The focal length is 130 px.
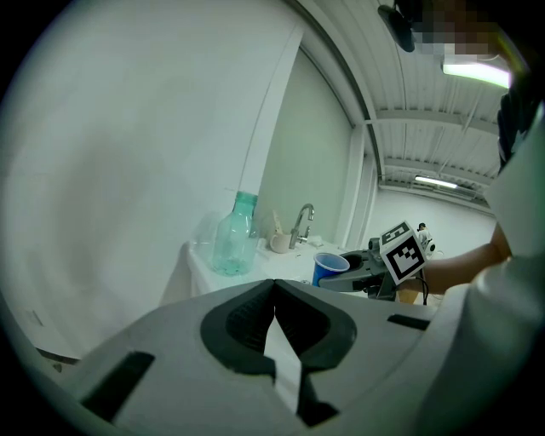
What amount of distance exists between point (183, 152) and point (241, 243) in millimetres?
324

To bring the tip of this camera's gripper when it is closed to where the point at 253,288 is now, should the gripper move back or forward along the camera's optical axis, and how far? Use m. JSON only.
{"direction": "back", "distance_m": 0.019}

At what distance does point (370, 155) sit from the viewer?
227.5 cm

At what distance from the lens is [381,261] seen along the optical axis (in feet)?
0.585

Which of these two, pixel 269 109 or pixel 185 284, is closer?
pixel 185 284

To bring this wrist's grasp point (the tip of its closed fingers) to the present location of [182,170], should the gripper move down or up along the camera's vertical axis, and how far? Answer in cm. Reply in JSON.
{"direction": "up", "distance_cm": 19.3}

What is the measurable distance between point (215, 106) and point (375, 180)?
3.898m

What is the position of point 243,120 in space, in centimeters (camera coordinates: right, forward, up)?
(-10.6, 41.6, 36.7)

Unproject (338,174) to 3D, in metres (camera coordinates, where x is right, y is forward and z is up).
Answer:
(0.843, 1.481, 0.532)

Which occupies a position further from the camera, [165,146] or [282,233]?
[282,233]

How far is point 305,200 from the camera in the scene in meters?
1.050

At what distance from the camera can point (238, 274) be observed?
0.359 m

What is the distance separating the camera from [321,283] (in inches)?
8.21

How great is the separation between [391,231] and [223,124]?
1.817 ft

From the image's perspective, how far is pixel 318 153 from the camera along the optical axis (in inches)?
42.20

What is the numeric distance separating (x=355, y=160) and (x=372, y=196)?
187.7 centimetres

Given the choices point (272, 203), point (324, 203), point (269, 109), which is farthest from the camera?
point (324, 203)

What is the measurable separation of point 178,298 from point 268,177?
733 mm

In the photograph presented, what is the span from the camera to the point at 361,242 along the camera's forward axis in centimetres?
296.2

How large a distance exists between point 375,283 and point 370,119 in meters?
2.518

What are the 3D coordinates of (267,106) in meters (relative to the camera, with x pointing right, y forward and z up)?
(-0.018, 0.459, 0.480)

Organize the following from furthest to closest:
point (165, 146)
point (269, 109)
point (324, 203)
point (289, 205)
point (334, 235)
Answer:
point (334, 235) > point (324, 203) > point (289, 205) > point (269, 109) > point (165, 146)

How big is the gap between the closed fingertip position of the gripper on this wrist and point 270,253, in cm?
46.1

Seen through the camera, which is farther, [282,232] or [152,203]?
[282,232]

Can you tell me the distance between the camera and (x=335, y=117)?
120.2cm

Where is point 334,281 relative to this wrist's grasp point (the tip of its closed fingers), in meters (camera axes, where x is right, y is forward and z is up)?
(0.098, 0.084, -0.057)

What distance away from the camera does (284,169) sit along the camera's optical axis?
0.808m
